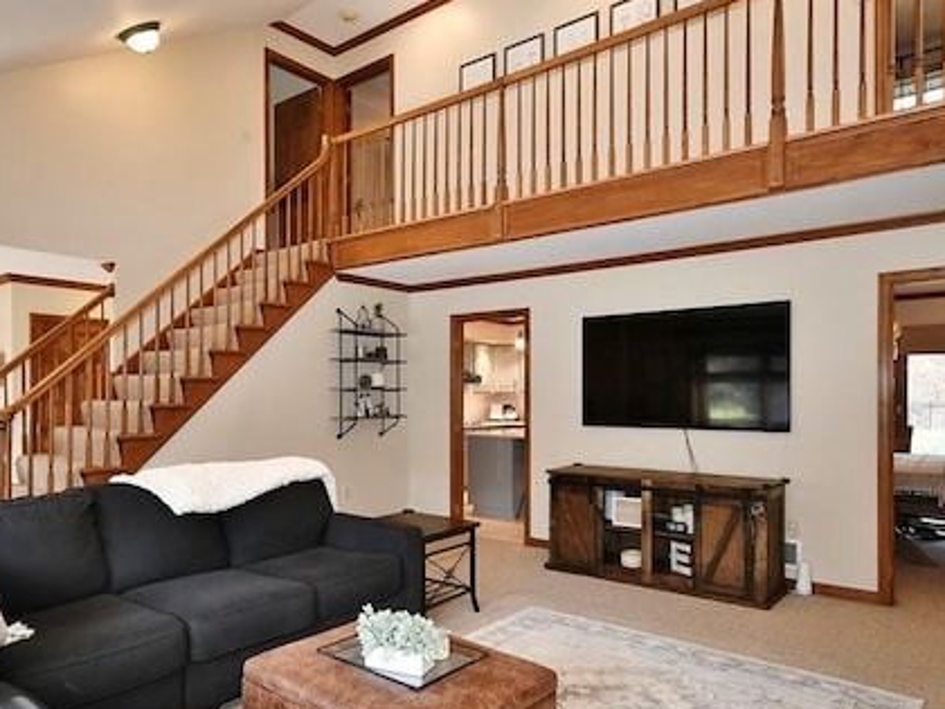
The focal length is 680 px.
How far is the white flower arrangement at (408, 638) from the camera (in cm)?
217.4
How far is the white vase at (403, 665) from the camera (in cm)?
214.0
